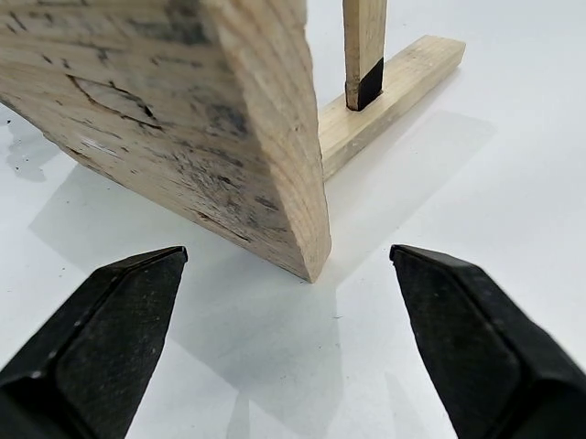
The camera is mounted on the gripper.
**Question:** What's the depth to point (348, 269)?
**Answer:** About 15.4 cm

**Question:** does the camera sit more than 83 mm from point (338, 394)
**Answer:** Yes

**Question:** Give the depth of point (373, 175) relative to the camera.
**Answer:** About 18.8 cm

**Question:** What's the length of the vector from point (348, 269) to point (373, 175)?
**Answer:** About 7.2 cm

